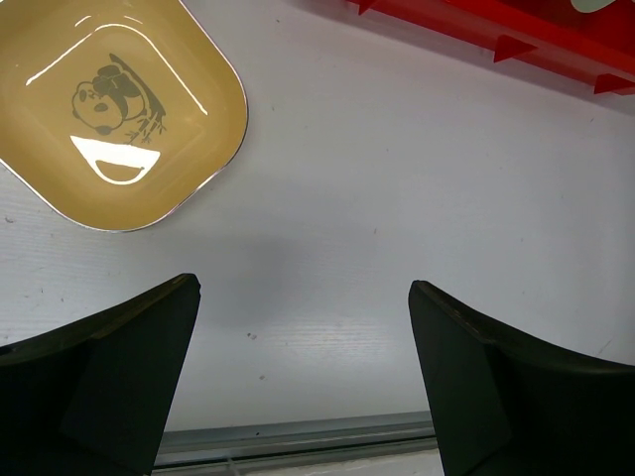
- To push the red plastic bin seen at column 546, row 34 off the nearer of the photo's left and right edges, which side of it do I poke, left or right?
- Left
- Measured horizontally, which side edge of the photo is a shorter distance from the red plastic bin seen at column 546, row 34: right or left?
- Right
